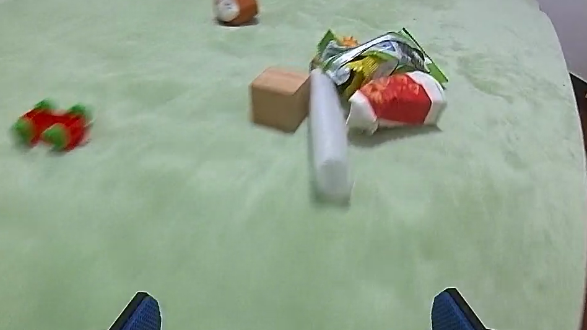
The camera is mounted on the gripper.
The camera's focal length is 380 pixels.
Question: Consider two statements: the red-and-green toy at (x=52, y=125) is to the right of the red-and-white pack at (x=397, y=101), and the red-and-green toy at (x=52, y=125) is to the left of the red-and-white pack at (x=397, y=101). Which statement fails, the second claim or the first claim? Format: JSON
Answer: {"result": "the first claim"}

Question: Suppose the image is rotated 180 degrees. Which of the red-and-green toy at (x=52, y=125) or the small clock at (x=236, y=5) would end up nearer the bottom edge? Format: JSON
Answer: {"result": "the small clock"}

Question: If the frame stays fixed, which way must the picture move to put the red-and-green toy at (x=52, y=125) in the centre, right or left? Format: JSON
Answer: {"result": "right"}

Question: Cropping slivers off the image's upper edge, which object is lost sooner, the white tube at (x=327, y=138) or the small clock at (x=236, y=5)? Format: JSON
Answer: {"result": "the small clock"}

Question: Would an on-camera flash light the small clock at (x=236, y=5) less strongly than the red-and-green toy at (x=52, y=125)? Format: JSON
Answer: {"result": "yes"}

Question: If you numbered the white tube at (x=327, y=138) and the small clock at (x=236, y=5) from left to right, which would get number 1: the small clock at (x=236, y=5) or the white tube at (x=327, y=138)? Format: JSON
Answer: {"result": "the small clock"}

